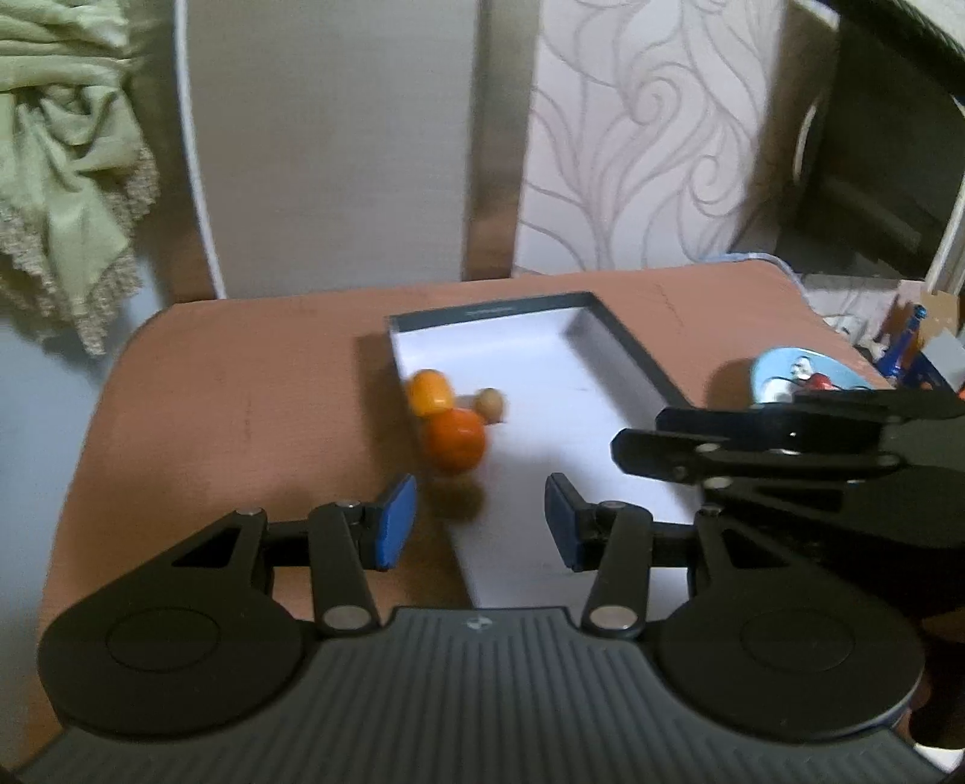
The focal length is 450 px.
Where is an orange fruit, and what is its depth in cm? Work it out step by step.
Pixel: (453, 436)
Endpoints: (454, 408), (454, 473)
Apparent span = 473 - 408 = 65 px
Actual span ≈ 3.8 cm
Distance = focal length * actual span / apparent span = 450 * 3.8 / 65 = 26.3 cm
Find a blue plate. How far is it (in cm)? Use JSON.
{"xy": [775, 371], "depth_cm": 34.9}
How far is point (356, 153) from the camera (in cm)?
38.3
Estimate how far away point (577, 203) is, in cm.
54.5
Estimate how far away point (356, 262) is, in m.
0.460
